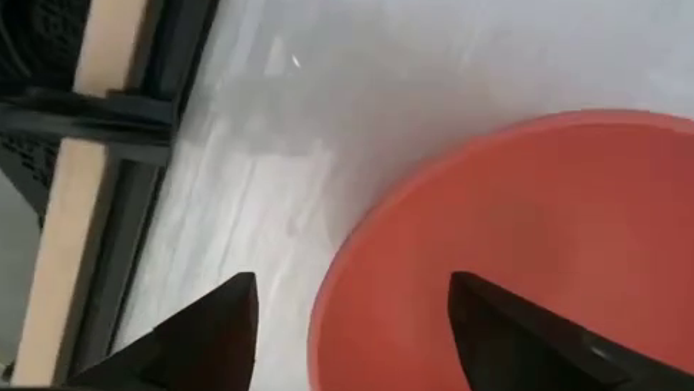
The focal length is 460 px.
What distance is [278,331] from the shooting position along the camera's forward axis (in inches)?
8.34

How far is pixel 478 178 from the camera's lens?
0.177 m

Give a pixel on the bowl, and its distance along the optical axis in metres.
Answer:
(650, 268), 0.187 metres

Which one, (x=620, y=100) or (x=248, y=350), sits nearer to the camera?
(x=248, y=350)

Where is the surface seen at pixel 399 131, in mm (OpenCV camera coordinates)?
(20, -25, 184)

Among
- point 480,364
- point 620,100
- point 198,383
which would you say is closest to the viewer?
point 198,383

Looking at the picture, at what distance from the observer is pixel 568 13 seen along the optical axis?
0.169 metres

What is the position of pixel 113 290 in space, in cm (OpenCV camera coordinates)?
(-10.5, 4.2, 19.9)

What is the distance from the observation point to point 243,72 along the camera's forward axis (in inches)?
7.11

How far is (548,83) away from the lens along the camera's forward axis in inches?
6.95

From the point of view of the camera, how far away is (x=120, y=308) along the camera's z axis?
0.211m

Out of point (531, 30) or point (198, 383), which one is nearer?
point (198, 383)

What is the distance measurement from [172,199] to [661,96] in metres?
0.195

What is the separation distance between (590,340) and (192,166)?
163 millimetres

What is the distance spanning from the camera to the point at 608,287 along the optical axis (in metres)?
0.192

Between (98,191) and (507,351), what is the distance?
0.530 feet

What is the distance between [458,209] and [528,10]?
2.94 inches

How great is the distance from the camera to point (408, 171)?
7.42 inches
